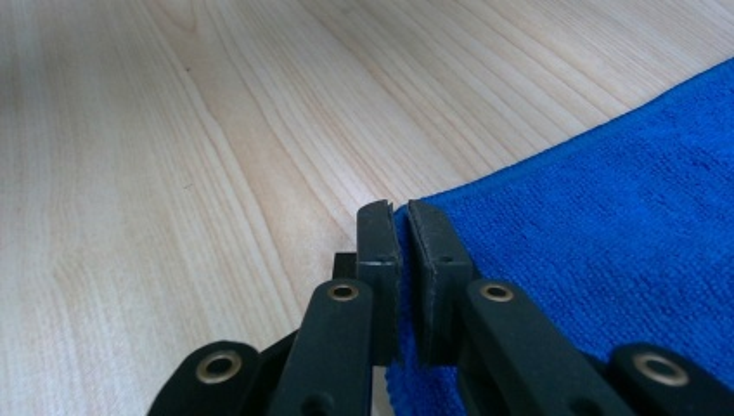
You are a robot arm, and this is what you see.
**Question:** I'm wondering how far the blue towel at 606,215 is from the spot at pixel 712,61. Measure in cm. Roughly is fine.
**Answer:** Roughly 12 cm

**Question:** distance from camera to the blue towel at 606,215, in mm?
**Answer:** Roughly 100 mm

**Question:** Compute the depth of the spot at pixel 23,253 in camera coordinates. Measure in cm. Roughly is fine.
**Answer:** Roughly 13 cm

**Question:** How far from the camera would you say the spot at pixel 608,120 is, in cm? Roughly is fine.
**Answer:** Roughly 14 cm

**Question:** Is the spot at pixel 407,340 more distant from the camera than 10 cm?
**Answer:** No

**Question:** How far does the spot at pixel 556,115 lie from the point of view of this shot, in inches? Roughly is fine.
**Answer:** Roughly 6 in

